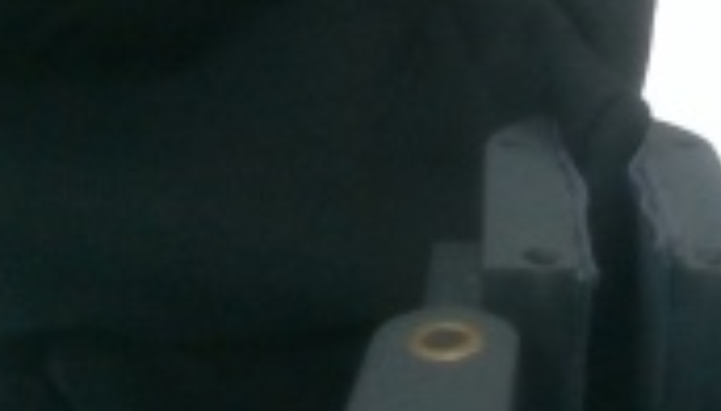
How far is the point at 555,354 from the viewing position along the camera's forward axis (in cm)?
7.6

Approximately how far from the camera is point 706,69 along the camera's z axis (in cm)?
31.9

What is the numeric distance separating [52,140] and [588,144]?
0.08 meters

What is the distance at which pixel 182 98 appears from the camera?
5.14 inches

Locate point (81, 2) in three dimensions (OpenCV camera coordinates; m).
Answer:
(-0.039, -0.029, 0.135)

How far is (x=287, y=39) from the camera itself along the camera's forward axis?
122 mm

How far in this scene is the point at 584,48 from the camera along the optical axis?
0.384ft

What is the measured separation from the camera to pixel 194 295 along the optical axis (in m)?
0.13

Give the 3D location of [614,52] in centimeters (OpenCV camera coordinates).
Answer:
(3.4, -2.1, 12.0)

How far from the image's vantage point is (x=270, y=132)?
0.12 metres

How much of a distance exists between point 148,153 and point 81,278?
0.02 meters

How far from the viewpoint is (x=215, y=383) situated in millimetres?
137

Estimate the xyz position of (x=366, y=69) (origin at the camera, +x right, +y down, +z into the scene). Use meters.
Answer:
(0.001, -0.018, 0.120)

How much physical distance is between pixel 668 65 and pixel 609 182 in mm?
247

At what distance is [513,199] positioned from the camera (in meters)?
0.09

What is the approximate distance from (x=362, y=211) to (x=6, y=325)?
0.06 metres
